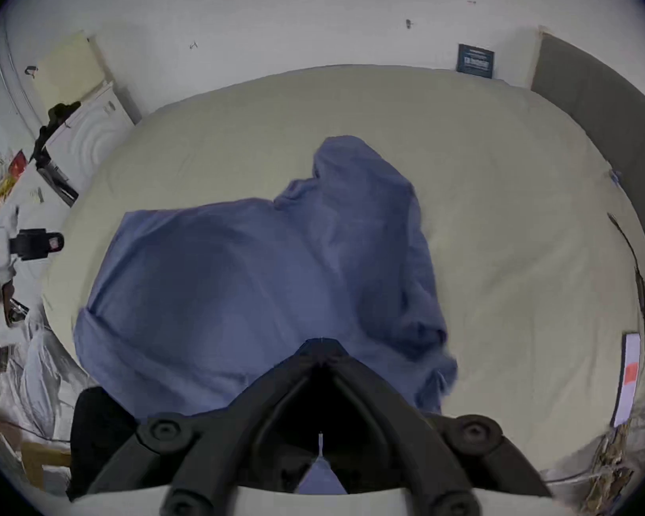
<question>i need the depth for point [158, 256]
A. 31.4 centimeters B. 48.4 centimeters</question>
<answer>A</answer>
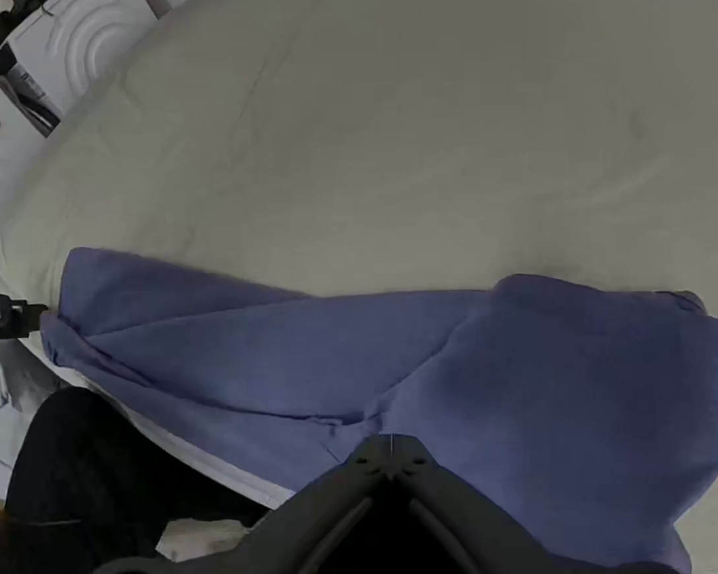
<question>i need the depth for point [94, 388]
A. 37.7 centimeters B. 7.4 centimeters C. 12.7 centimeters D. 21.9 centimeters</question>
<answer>A</answer>
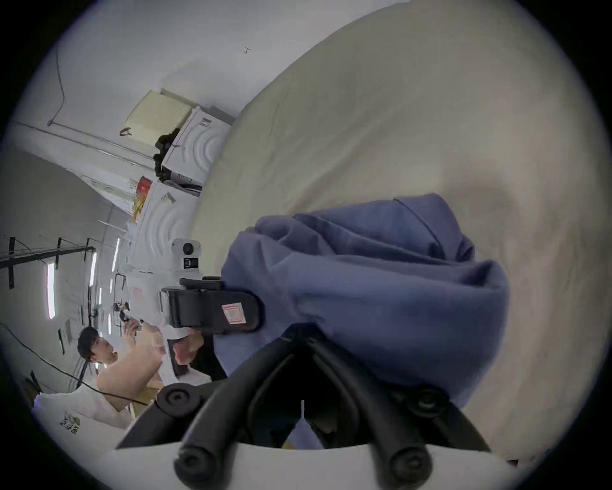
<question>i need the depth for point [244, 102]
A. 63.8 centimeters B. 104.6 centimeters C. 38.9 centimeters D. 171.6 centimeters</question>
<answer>B</answer>
